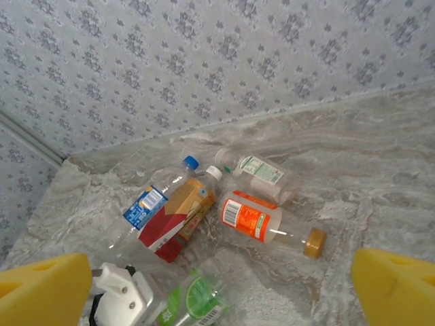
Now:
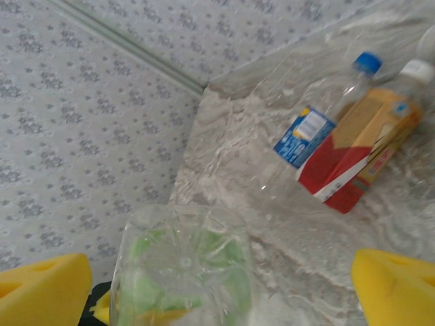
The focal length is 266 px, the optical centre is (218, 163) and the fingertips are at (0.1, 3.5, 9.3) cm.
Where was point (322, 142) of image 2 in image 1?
[158, 210]
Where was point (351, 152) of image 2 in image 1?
[174, 217]
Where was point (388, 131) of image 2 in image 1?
[196, 205]
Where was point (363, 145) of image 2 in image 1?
[182, 213]
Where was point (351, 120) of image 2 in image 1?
[176, 196]
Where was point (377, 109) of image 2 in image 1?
[191, 191]
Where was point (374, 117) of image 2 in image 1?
[188, 196]
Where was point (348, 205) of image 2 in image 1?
[172, 256]
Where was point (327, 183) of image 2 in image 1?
[158, 238]
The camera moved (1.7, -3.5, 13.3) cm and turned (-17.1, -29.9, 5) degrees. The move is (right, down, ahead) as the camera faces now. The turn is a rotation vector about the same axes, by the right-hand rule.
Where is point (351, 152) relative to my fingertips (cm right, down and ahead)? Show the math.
Match in image 1: (174, 217)
Lens distortion: small
With the camera's turn undone = (174, 217) rotated by (17.1, 29.9, -5) degrees = (320, 133)
Parallax in x = 320 − 351 = -31 px
Pixels from centre = 320 − 218 = 102 px
Depth = (focal length × move right − pixels from centre × move ahead) ÷ parallax = (266 × 1.7 − 102 × 13.3) ÷ (-31) = (452.2 − 1356.6) ÷ (-31) = -904.4 ÷ (-31) = 29.2 cm
Right of the camera = (x − centre x) × depth ÷ focal length = (351 − 218) × 29.2 ÷ 266 = 14.6 cm
Down from the camera = (y − centre y) × depth ÷ focal length = (152 − 163) × 29.2 ÷ 266 = -1.2 cm
Offset = (right, down, depth) − fingertips = (14.6, -1.2, 29.2) − (0.1, 3.5, 9.3) = (14.5, -4.7, 19.9) cm
Between the fingers? no
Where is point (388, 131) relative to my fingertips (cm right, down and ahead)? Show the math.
Match in image 1: (196, 205)
Lens distortion: small
With the camera's turn undone = (196, 205) rotated by (17.1, 29.9, -5) degrees = (344, 119)
Parallax in x = 344 − 388 = -44 px
Pixels from centre = 344 − 218 = 126 px
Depth = (focal length × move right − pixels from centre × move ahead) ÷ parallax = (266 × 1.7 − 126 × 13.3) ÷ (-44) = (452.2 − 1675.8) ÷ (-44) = -1223.6 ÷ (-44) = 27.8 cm
Right of the camera ≈ 18.0 cm
Down from the camera ≈ -3.4 cm
Offset = (right, down, depth) − fingertips = (18.0, -3.4, 27.8) − (0.1, 3.5, 9.3) = (17.9, -6.9, 18.5) cm
Between the fingers? no
